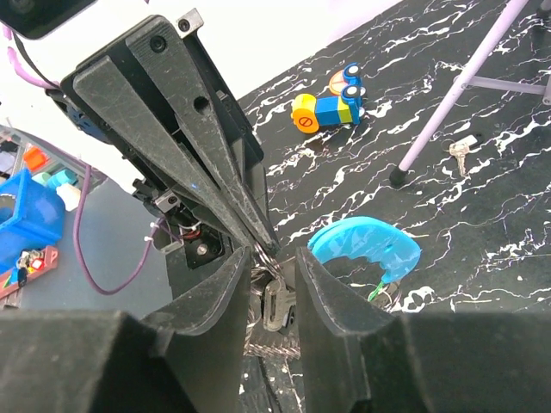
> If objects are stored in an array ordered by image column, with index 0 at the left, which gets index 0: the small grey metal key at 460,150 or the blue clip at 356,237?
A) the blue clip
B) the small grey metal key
A) the blue clip
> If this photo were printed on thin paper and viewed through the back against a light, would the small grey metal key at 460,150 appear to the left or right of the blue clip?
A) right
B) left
B) left
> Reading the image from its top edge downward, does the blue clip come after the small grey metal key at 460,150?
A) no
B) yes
B) yes
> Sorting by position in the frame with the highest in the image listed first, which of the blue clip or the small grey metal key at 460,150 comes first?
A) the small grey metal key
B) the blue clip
A) the small grey metal key
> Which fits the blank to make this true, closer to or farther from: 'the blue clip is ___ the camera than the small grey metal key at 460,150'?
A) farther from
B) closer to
B) closer to
